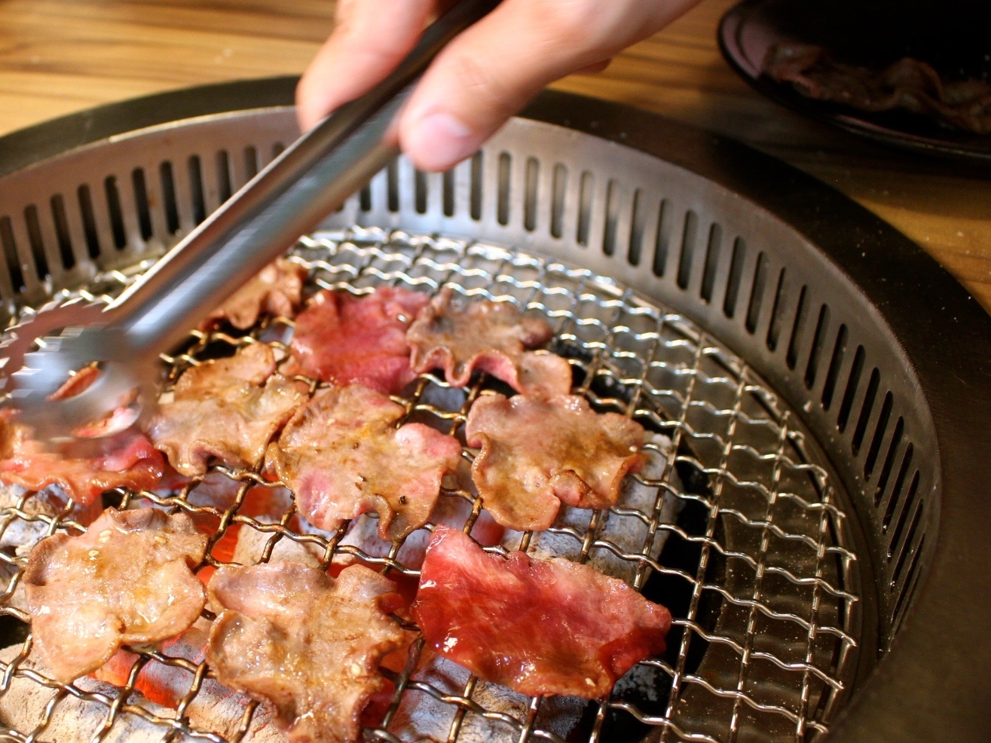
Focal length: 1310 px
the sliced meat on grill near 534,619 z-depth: 32.2 cm.
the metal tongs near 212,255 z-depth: 31.7 cm.
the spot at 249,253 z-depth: 31.9 cm.
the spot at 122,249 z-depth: 46.7 cm.
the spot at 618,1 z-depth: 31.0 cm.
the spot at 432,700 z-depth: 32.6 cm.
